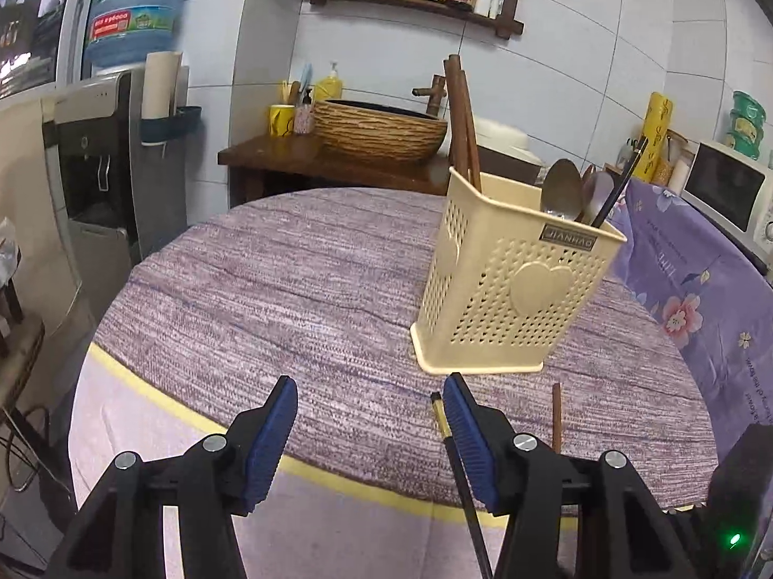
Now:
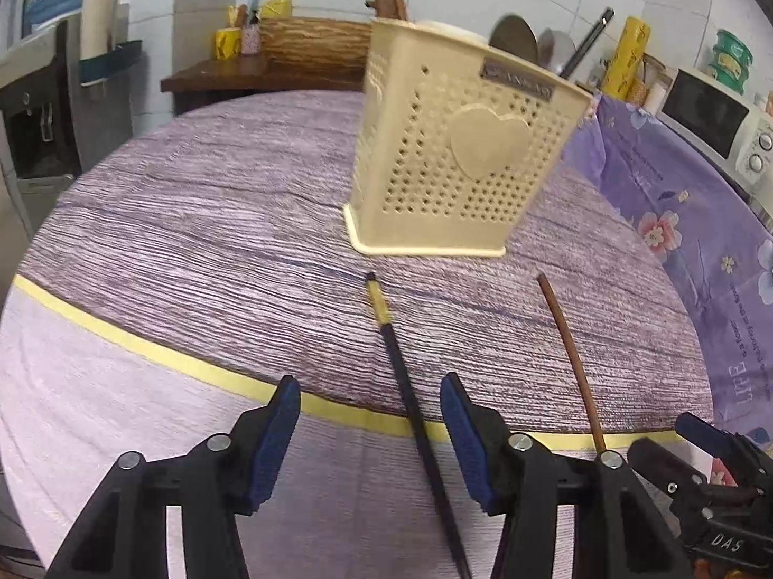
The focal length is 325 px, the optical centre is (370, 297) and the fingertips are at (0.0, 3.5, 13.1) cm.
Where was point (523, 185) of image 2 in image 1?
[563, 316]
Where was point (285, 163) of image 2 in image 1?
[354, 275]
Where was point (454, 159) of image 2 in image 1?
[511, 303]
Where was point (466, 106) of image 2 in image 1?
[526, 264]
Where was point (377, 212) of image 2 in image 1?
[445, 343]
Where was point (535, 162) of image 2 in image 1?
[574, 298]
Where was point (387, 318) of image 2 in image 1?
[449, 432]
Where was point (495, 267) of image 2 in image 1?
[534, 381]
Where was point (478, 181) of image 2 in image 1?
[528, 317]
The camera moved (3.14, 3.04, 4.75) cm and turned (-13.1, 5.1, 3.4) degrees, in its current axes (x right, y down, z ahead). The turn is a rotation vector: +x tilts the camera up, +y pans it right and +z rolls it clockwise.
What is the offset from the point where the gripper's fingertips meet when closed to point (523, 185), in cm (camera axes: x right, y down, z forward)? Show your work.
In image 1: (563, 316)
Lens distortion: too large to triangulate
Depth by eye ≈ 20.1 cm
Right of the camera ≈ 10.7 cm
Down from the camera ≈ -7.9 cm
From the fingertips = (right, down, depth) − fingertips = (10.7, -7.9, 20.1) − (0.0, 3.5, 13.1) = (10.7, -11.4, 7.0) cm
Between the fingers? no
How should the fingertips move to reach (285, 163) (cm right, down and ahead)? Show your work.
In image 1: (354, 275)
Lens distortion: too large to triangulate
Depth by eye ≈ 29.3 cm
Right of the camera ≈ -8.5 cm
Down from the camera ≈ -13.2 cm
From the fingertips = (right, down, depth) − fingertips = (-8.5, -13.2, 29.3) − (0.0, 3.5, 13.1) = (-8.5, -16.7, 16.2) cm
Between the fingers? no
